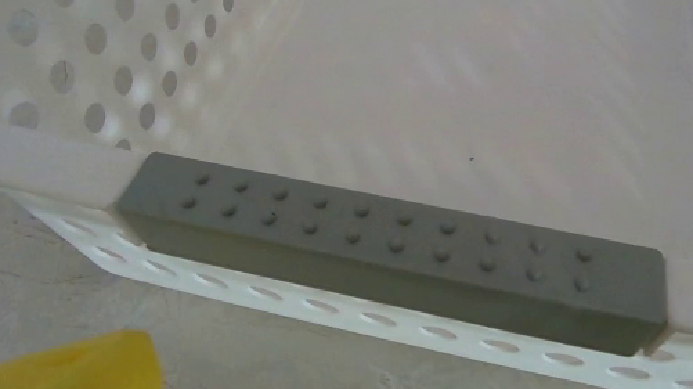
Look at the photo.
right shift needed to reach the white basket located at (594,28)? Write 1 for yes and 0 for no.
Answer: 1
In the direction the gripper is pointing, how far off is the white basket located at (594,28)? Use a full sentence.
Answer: The forward offset of the white basket located at (594,28) from the gripper's fingertips along the gripper's axis is 15.6 cm.
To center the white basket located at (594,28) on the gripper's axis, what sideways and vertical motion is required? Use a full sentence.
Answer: The sideways and vertical offset from the gripper's axis to the white basket located at (594,28) is 6.9 cm right and 2.1 cm up.
